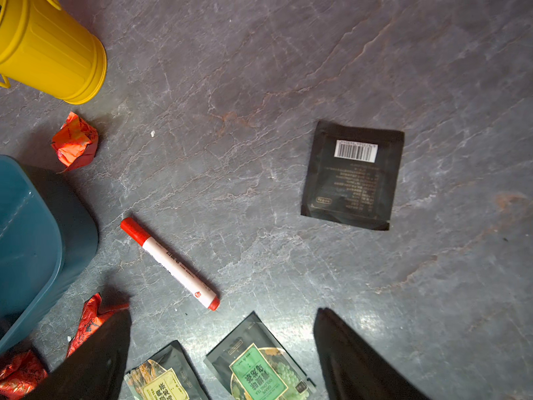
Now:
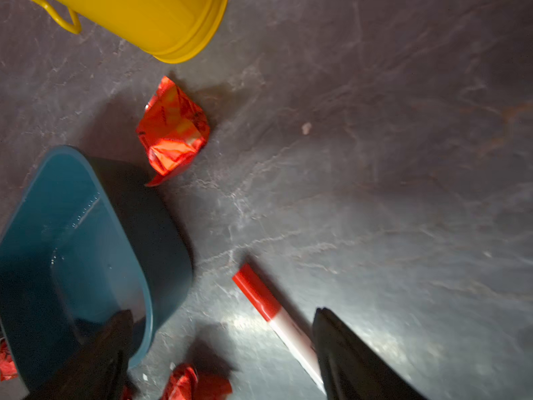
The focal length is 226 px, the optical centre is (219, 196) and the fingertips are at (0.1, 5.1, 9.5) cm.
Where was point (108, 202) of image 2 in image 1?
[35, 190]
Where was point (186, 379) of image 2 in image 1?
[93, 300]
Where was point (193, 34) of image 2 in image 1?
[86, 87]
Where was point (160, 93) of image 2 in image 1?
[68, 122]
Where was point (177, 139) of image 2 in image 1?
[75, 143]
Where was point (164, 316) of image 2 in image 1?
[71, 263]
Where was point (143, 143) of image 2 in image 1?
[54, 148]
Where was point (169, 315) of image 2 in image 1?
[79, 268]
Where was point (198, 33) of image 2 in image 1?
[89, 86]
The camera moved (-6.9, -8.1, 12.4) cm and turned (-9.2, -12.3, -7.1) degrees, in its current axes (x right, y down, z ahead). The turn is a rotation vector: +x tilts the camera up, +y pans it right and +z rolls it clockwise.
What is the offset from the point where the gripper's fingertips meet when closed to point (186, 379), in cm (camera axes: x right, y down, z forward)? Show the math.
Match in image 1: (93, 300)
Lens distortion: small
Without the rotation = (93, 300) rotated by (9.2, 12.3, 7.1) degrees = (147, 241)
Shift in y = 241 - 379 = -138 px
Pixels from centre = 241 - 196 = 45 px
Depth = (focal length · move down - pixels from centre · move ahead) / shift = (226 · (-8.1) - 45 · 12.4) / (-138) = (-1830.6 - 558) / (-138) = -2388.6 / (-138) = 17.3 cm
Right of the camera ≈ -2.5 cm
Down from the camera ≈ 13.1 cm
Offset = (right, down, depth) - fingertips = (-2.5, 13.1, 17.3) - (0.1, 5.1, 9.5) = (-2.6, 8.0, 7.8) cm
Would closing now pinch that exact spot? no
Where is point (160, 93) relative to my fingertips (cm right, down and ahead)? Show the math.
Match in image 1: (68, 122)
Lens distortion: small
Without the rotation = (68, 122) rotated by (9.2, 12.3, 7.1) degrees = (134, 75)
Shift in x = 134 - 160 = -26 px
Pixels from centre = 134 - 219 = -85 px
Depth = (focal length · move right - pixels from centre · move ahead) / shift = (226 · (-6.9) - (-85) · 12.4) / (-26) = (-1559.4 - (-1054)) / (-26) = -505.4 / (-26) = 19.4 cm
Right of the camera ≈ -5.0 cm
Down from the camera ≈ -8.2 cm
Offset = (right, down, depth) - fingertips = (-5.0, -8.2, 19.4) - (0.1, 5.1, 9.5) = (-5.1, -13.3, 9.9) cm
Would closing now pinch that exact spot? no
